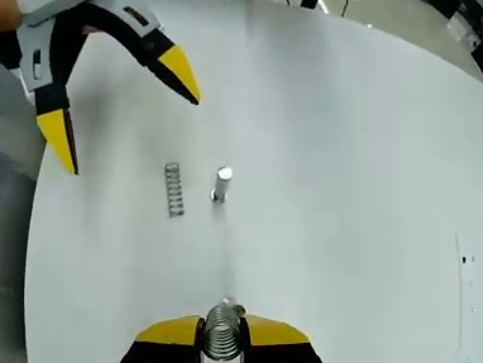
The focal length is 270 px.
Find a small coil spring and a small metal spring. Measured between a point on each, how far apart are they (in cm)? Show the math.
Small coil spring: at (223, 335), depth ≈ 10.7 cm
Small metal spring: at (172, 168), depth ≈ 26.7 cm
Offset across the image ≈ 10.2 cm
Depth offset = 26.7 - 10.7 = 16.0 cm
Total distance = sqrt(offset across the image^2 + depth offset^2) = sqrt(10.2^2 + 16.0^2) = 19.0 cm
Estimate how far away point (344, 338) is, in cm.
22.8
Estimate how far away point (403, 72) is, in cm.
37.4
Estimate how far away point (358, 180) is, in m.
0.286
